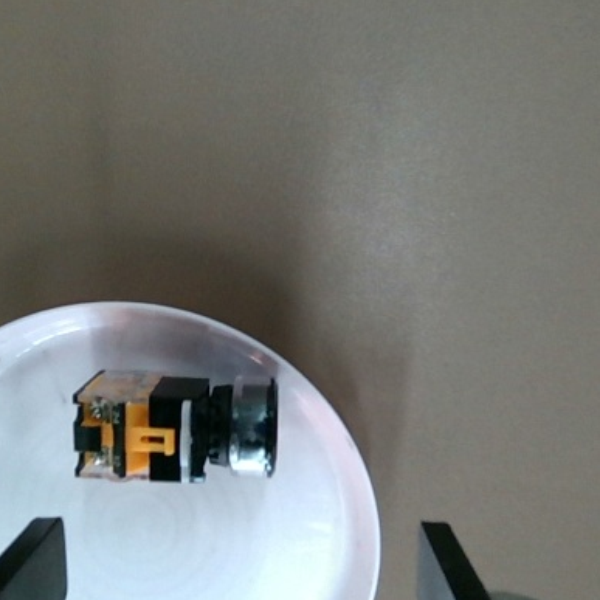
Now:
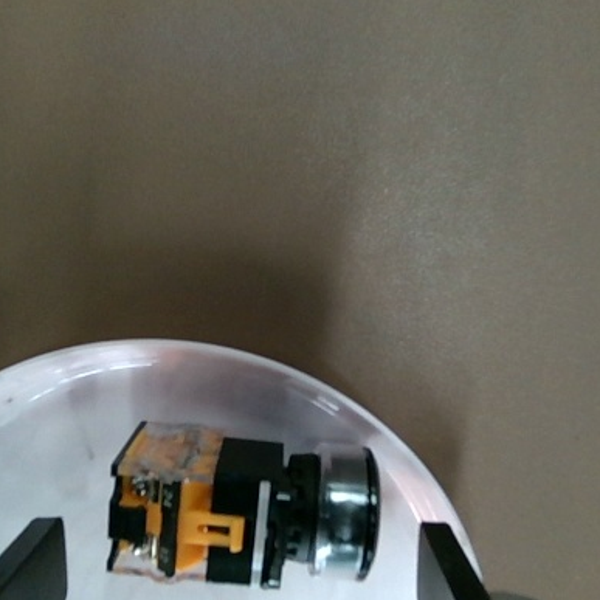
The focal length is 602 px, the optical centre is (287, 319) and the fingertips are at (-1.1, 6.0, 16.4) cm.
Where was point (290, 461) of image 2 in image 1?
[213, 391]
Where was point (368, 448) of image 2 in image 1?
[274, 380]
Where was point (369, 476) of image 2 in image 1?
[269, 398]
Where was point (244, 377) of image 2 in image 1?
[178, 330]
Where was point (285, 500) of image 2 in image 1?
[203, 414]
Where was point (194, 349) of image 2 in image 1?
[137, 309]
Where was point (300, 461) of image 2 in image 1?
[219, 390]
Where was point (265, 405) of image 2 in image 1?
[196, 352]
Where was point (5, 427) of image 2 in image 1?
out of view
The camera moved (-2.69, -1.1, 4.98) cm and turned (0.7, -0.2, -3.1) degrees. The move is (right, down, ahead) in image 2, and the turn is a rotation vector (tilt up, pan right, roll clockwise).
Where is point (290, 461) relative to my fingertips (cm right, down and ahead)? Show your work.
Match in image 1: (213, 391)
Lens distortion: small
Without the rotation = (213, 391) rotated by (-0.7, 0.2, 3.1) degrees = (211, 394)
Parallax in x = 211 − 290 = -79 px
Pixels from centre = 211 − 287 = -76 px
Depth = (focal length × move right − pixels from centre × move ahead) ÷ parallax = (602 × (-2.69) − (-76) × 4.98) ÷ (-79) = (-1619.38 − (-378.48)) ÷ (-79) = -1240.9 ÷ (-79) = 15.7 cm
Right of the camera = (x − centre x) × depth ÷ focal length = (290 − 287) × 15.7 ÷ 602 = 0.1 cm
Down from the camera = (y − centre y) × depth ÷ focal length = (461 − 319) × 15.7 ÷ 602 = 3.7 cm
Offset = (right, down, depth) − fingertips = (0.1, 3.7, 15.7) − (-1.1, 6.0, 16.4) = (1.2, -2.3, -0.7) cm
Between the fingers? no
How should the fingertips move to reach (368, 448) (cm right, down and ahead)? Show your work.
Match in image 1: (274, 380)
Lens distortion: small
Without the rotation = (274, 380) rotated by (-0.7, 0.2, 3.1) degrees = (273, 387)
Parallax in x = 273 − 368 = -95 px
Pixels from centre = 273 − 287 = -14 px
Depth = (focal length × move right − pixels from centre × move ahead) ÷ parallax = (602 × (-2.69) − (-14) × 4.98) ÷ (-95) = (-1619.38 − (-69.72)) ÷ (-95) = -1549.66 ÷ (-95) = 16.3 cm
Right of the camera = (x − centre x) × depth ÷ focal length = (368 − 287) × 16.3 ÷ 602 = 2.2 cm
Down from the camera = (y − centre y) × depth ÷ focal length = (448 − 319) × 16.3 ÷ 602 = 3.5 cm
Offset = (right, down, depth) − fingertips = (2.2, 3.5, 16.3) − (-1.1, 6.0, 16.4) = (3.3, -2.5, -0.1) cm
Between the fingers? no
